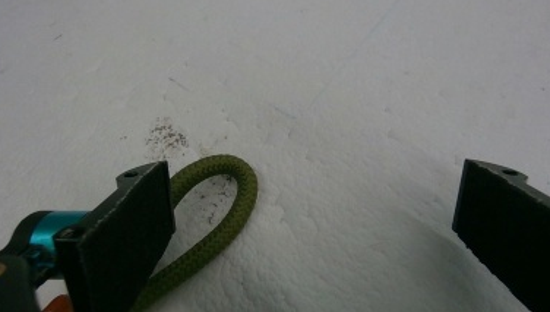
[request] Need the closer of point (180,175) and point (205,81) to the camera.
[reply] point (180,175)
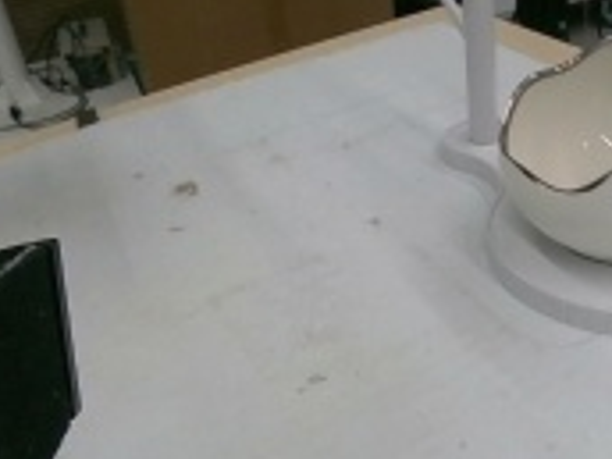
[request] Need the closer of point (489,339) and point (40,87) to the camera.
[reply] point (489,339)
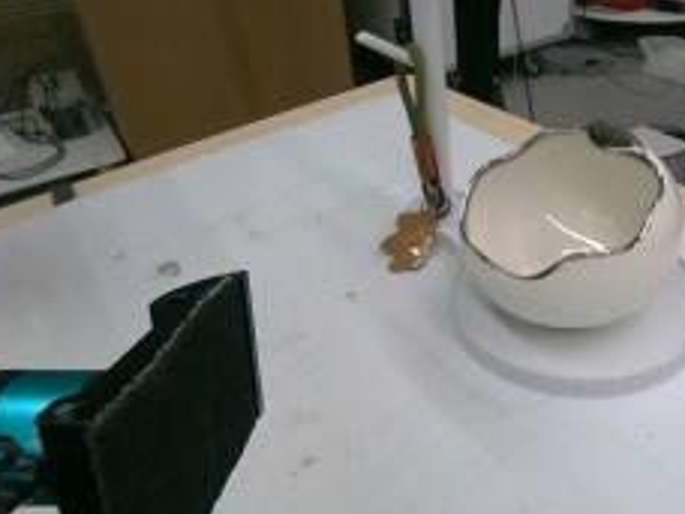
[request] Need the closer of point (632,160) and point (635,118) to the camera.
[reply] point (632,160)
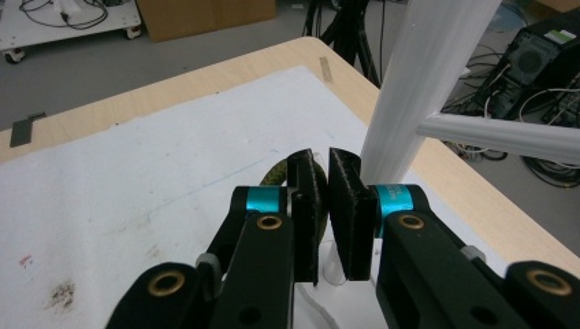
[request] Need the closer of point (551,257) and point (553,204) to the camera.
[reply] point (551,257)
